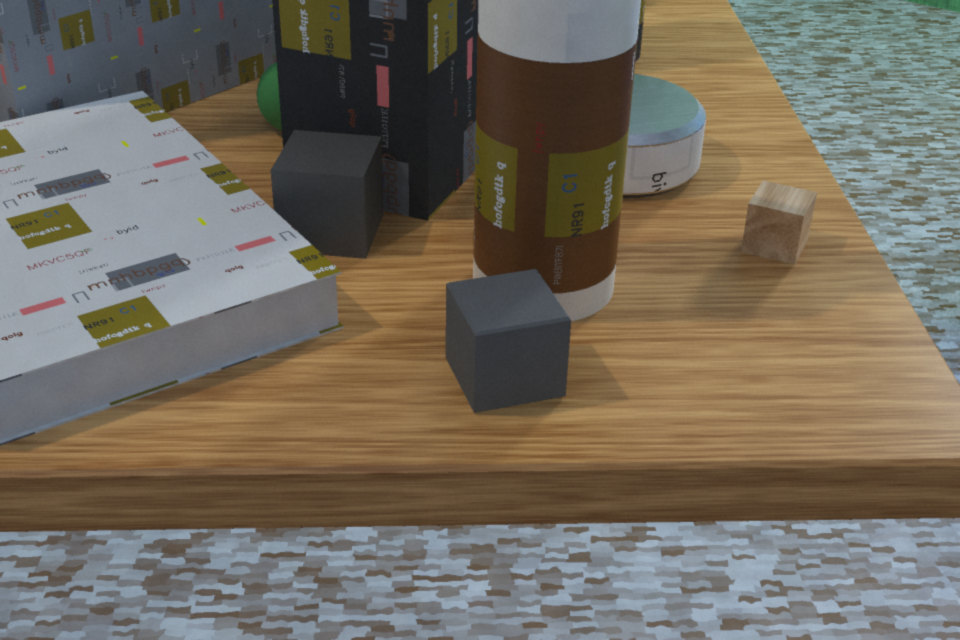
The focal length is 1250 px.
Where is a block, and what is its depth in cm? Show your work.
Pixel: (778, 222)
Edges: (770, 258), (785, 186)
Apparent size = √((785 - 770)² + (258 - 186)²) = 74 px
Real size ≈ 3.4 cm
Distance = focal length · real size / apparent size = 1250 · 3.4 / 74 = 57.4 cm
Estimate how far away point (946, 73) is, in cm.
317.5
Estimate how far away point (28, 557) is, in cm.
168.9
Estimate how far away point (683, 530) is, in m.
1.76
